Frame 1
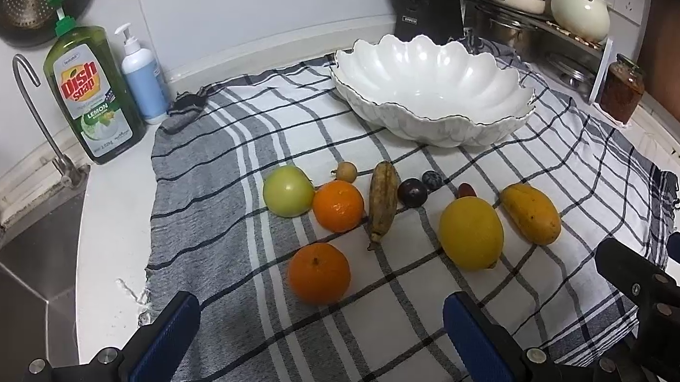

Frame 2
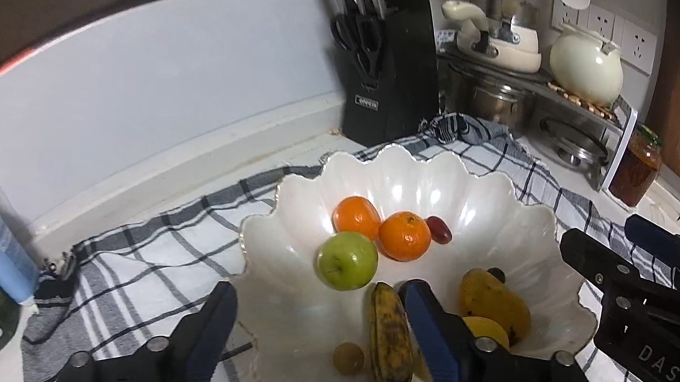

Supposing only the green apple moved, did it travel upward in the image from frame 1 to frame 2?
No.
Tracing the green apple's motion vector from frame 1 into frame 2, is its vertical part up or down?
Down.
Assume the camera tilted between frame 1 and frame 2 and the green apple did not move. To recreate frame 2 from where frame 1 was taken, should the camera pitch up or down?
Up.
